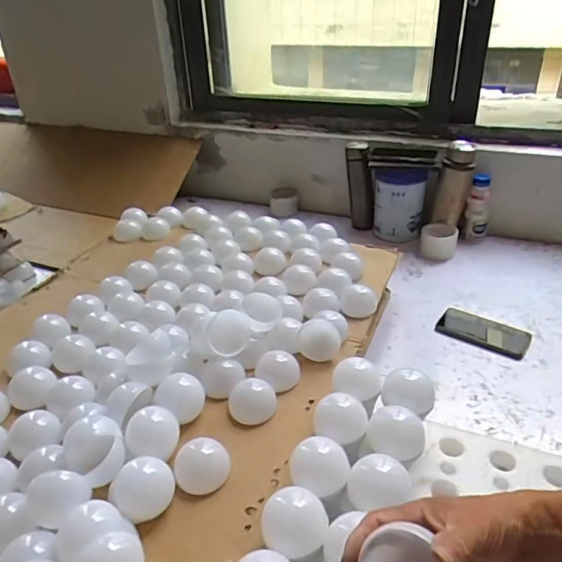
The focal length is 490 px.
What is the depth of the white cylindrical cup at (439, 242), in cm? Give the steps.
Edges: (419, 240), (457, 240)
Actual size ~ 9.4 cm
Size in the image = 457 - 419 = 38 px
Depth = focal length * actual size / size in the image = 490 * 9.4 / 38 = 121.2 cm
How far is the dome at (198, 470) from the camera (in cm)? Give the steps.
Edges: (202, 437), (202, 495)
Actual size ~ 7.0 cm
Size in the image = 495 - 437 = 58 px
Depth = focal length * actual size / size in the image = 490 * 7.0 / 58 = 59.1 cm
